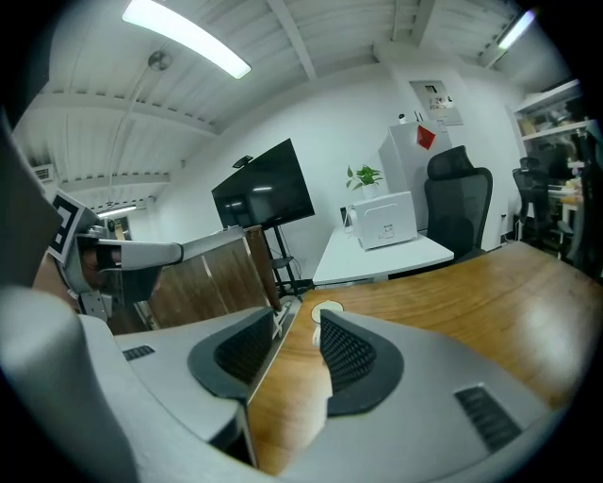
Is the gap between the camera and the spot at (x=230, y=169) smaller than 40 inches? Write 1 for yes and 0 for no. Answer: 0
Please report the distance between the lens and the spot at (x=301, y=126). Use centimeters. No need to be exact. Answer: 148 centimeters from the camera.
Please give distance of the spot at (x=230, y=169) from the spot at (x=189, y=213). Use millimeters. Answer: About 1364 millimeters, straight-line.
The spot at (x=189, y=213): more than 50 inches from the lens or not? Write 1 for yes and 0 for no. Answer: 1
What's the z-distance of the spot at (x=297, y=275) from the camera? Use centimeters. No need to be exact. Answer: The camera is 201 centimeters from the spot at (x=297, y=275).
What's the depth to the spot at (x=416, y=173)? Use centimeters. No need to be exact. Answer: About 82 centimeters from the camera.
